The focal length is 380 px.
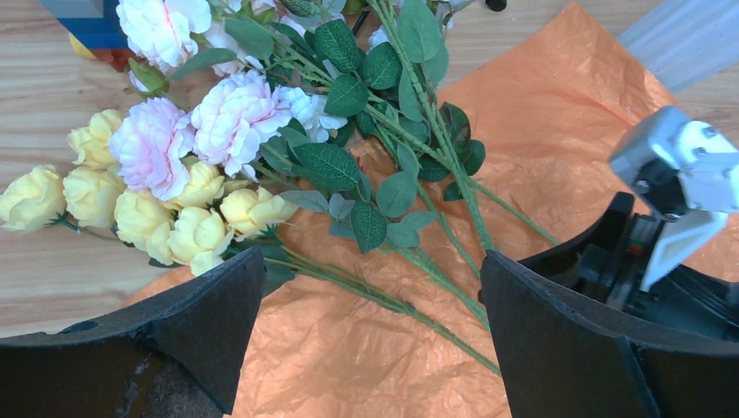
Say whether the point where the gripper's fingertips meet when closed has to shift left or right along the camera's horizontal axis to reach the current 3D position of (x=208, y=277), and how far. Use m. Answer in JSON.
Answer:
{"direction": "left", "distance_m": 0.047}

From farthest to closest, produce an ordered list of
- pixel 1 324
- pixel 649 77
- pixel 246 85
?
1. pixel 649 77
2. pixel 1 324
3. pixel 246 85

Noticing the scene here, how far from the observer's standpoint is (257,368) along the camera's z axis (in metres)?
0.311

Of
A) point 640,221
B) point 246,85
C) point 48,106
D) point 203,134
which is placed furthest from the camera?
point 48,106

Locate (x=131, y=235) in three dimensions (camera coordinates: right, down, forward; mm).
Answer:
(-180, 17, 273)

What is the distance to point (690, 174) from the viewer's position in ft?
0.512

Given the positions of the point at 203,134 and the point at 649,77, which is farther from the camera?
the point at 649,77

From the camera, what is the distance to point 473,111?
38.0cm

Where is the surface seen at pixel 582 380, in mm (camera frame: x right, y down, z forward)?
(43, 35, 78)

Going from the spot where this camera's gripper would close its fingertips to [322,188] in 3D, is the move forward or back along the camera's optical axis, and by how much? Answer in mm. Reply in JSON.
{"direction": "forward", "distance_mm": 140}

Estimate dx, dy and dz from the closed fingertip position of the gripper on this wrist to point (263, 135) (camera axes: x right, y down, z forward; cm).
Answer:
(-7.6, -7.1, 10.8)

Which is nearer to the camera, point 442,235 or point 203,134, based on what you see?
point 203,134

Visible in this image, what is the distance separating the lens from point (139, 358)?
0.069m

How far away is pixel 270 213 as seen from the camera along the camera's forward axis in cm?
27.1

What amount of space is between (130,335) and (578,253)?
0.813ft

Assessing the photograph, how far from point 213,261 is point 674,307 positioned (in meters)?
0.281

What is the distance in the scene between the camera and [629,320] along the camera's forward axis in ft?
0.271

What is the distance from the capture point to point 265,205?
0.876 feet

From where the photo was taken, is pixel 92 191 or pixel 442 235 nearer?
pixel 92 191

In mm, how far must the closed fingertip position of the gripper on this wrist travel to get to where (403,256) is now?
166

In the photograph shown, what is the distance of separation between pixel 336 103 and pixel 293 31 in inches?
2.80

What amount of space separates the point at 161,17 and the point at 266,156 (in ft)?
0.373

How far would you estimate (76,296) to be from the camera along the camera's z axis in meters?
0.303

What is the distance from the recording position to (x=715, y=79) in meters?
0.432

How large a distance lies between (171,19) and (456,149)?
240 millimetres

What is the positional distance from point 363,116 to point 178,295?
25.7 cm

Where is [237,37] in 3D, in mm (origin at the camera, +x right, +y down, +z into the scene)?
(-103, -129, 276)
